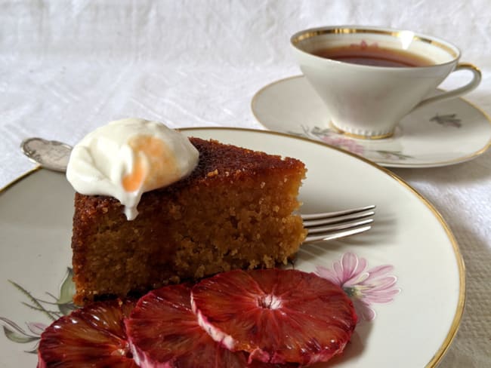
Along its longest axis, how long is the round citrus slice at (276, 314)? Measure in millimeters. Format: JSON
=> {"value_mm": 66}
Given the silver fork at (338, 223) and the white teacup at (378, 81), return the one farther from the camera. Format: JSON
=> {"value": "white teacup"}
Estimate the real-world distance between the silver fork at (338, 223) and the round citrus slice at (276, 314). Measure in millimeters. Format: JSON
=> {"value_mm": 77}
